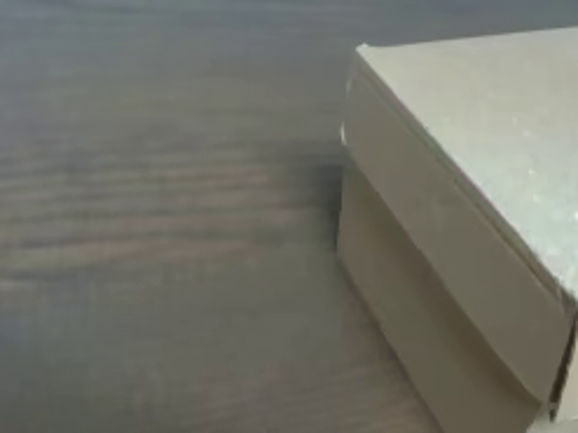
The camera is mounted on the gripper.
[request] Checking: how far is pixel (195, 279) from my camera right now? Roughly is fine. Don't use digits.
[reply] thirteen inches
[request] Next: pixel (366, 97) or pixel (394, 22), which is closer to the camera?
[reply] pixel (366, 97)
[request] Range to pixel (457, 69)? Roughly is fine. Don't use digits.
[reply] ten inches
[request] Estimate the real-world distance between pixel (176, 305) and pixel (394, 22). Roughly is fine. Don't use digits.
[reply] eleven inches
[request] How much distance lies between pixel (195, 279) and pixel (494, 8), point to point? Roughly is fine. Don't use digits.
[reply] thirteen inches
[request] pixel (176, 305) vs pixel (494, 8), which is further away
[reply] pixel (494, 8)
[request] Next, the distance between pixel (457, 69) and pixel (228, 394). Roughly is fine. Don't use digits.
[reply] six inches
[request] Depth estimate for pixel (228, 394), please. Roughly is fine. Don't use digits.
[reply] eleven inches
